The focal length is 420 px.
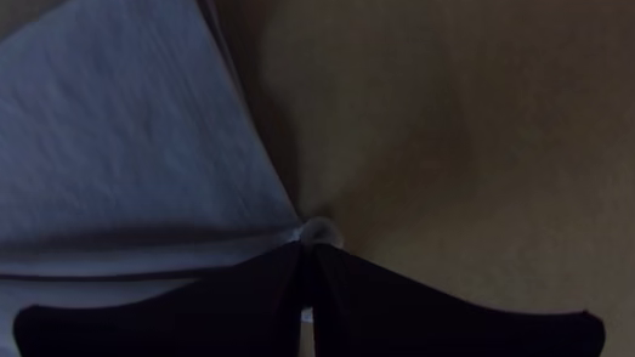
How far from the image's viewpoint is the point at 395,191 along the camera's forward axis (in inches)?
4.93

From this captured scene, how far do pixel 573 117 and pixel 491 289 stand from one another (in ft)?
0.222

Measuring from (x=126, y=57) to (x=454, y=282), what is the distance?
0.119m

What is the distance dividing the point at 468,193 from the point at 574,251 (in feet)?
0.159

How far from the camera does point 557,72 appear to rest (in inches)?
5.10

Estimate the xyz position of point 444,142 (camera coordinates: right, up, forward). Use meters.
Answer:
(0.040, 0.011, 0.127)

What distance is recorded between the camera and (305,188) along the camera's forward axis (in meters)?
0.125

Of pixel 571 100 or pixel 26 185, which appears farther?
pixel 571 100

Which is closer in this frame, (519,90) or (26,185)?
(26,185)

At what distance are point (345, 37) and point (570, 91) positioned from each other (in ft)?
0.276

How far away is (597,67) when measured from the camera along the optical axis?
0.130 metres

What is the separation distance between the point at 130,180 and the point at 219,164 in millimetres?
27

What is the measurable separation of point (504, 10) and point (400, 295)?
0.379ft

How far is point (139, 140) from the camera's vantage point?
0.108 metres

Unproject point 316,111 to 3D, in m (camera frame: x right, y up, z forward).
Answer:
(0.000, 0.021, 0.126)

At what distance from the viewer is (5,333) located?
107 mm

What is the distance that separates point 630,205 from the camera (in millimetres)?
127

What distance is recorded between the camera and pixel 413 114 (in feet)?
0.417

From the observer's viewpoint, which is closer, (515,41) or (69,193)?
(69,193)

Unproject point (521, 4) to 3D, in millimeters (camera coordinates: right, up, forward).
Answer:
(76, 63, 131)

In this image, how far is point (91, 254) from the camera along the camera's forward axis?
0.362 feet
